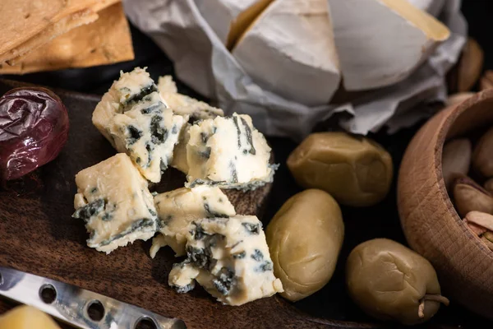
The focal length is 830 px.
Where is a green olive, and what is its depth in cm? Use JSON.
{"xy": [306, 243], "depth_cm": 20.3}
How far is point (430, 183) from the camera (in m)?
0.201
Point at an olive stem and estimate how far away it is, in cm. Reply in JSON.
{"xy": [433, 298], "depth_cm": 20.0}
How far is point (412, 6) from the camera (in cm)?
22.7
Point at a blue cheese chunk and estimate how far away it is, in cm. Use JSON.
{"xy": [228, 261], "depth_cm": 18.9}
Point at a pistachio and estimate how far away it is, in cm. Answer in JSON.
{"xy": [470, 66], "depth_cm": 25.1}
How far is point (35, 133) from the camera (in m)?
0.190
